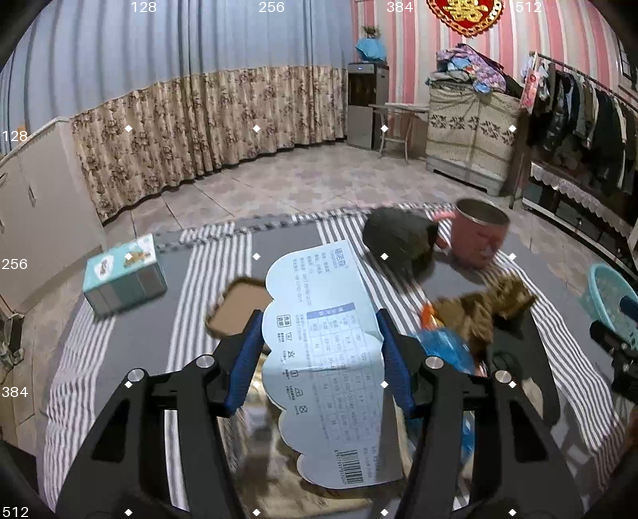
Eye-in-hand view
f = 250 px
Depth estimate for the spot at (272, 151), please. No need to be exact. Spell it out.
eight feet
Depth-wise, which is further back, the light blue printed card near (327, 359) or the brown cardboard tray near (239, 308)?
the brown cardboard tray
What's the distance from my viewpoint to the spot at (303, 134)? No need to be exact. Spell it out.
eight feet
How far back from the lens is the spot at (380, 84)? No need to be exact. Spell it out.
seven feet
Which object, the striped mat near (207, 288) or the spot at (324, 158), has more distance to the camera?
the spot at (324, 158)
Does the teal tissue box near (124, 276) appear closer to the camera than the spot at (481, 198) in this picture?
yep
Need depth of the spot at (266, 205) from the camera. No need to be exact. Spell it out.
five feet
